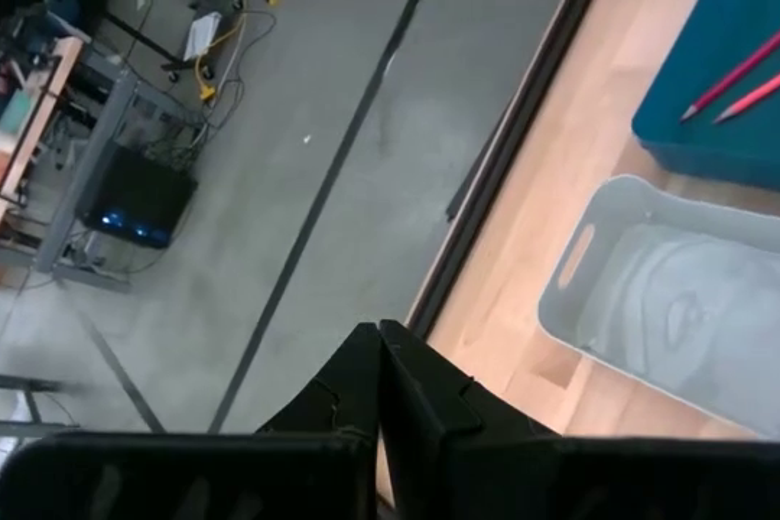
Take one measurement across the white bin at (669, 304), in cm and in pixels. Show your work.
Actual size ≈ 14.4 cm
Edges: (658, 388), (733, 208)
Apparent size = √((733 - 658)² + (388 - 208)²) = 195 px
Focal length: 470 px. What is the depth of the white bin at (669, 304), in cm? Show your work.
Depth = focal length · actual size / apparent size = 470 · 14.4 / 195 = 34.7 cm
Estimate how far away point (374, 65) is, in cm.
202.3
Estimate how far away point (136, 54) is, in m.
3.69
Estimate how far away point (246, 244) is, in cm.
225.6
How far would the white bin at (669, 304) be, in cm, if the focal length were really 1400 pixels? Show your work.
Depth = focal length · actual size / apparent size = 1400 · 14.4 / 195 = 103.4 cm
